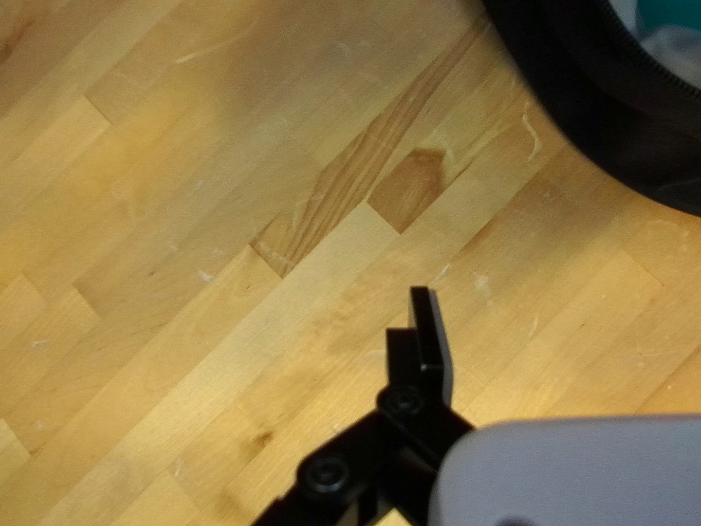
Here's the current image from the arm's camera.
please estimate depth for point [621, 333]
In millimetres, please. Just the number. 244
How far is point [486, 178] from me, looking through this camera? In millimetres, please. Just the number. 268
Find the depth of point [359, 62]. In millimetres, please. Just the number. 290
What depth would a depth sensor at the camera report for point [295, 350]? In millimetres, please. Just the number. 265
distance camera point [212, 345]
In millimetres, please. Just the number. 272
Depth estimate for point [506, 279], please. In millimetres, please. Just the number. 257
